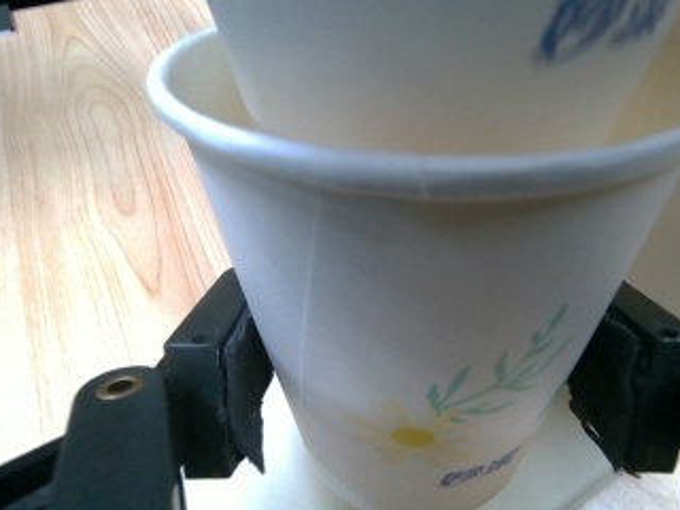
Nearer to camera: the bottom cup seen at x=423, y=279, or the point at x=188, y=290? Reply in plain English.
The bottom cup seen at x=423, y=279 and the point at x=188, y=290 differ in depth, and the closer of them is the bottom cup seen at x=423, y=279.
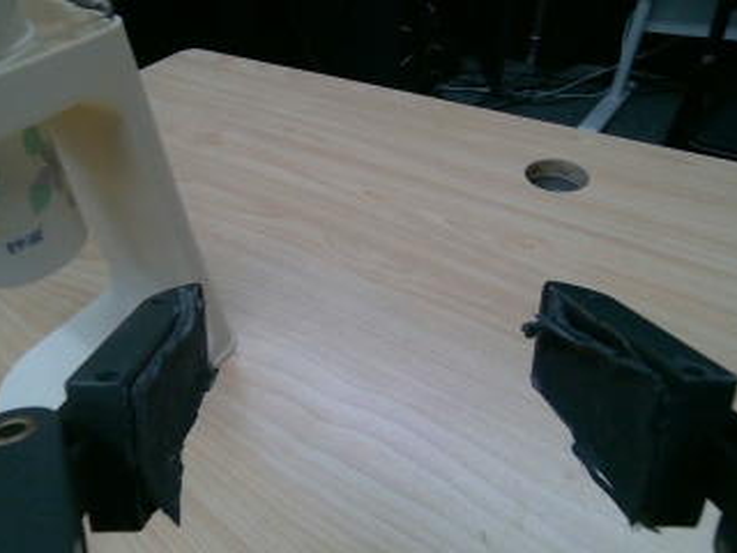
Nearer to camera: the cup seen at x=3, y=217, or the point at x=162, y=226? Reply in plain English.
The cup seen at x=3, y=217 and the point at x=162, y=226 differ in depth, and the closer of them is the cup seen at x=3, y=217.
